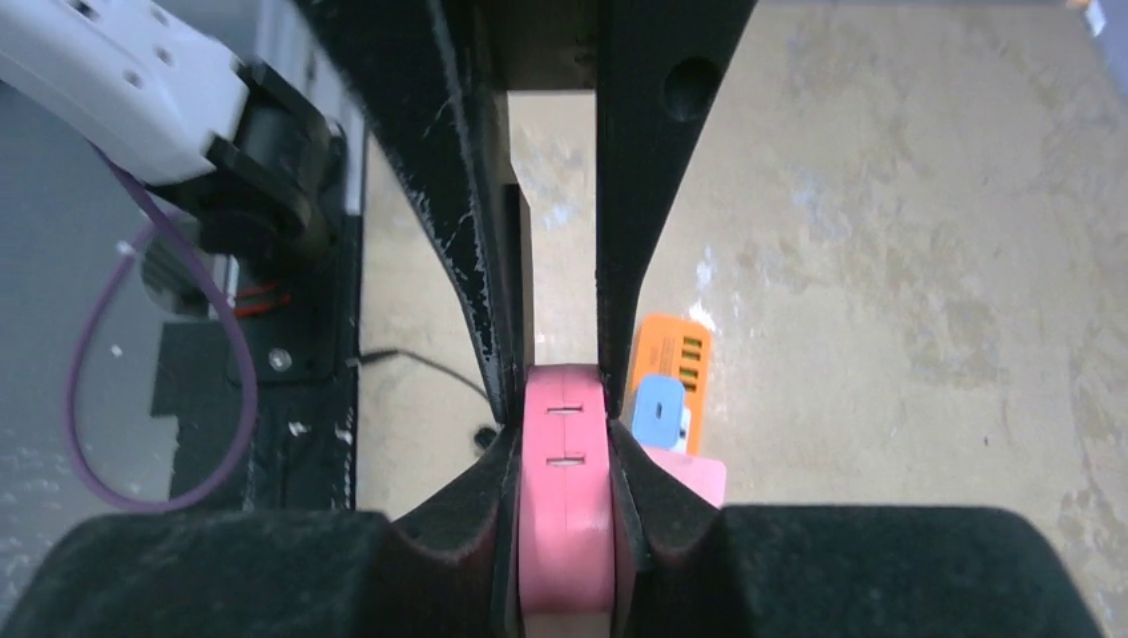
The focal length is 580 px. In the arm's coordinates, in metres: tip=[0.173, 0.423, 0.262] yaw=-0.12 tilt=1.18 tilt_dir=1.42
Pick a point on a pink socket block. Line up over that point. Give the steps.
Pink socket block: pixel (565, 534)
Spot straight below the gripper: (567, 429)
Error right in the image ≈ -0.004 m
Error up in the image ≈ -0.027 m
Image right, in the arm's axes = (cos(yaw), sin(yaw)) = (cos(-0.12), sin(-0.12)) = (0.993, -0.120)
Image up, in the arm's axes = (-sin(yaw), cos(yaw)) = (0.120, 0.993)
Move = error right · image right + error up · image up = -0.004 · (0.993, -0.120) + (-0.027) · (0.120, 0.993) = (-0.007, -0.026) m
New position = tip + move = (0.173, 0.423) + (-0.007, -0.026) = (0.166, 0.397) m
Distance to move = √((-0.007)² + (-0.026)²) = 0.027 m
Lined up before the move (within 0.02 m)? 0.027 ≥ 0.02, so no
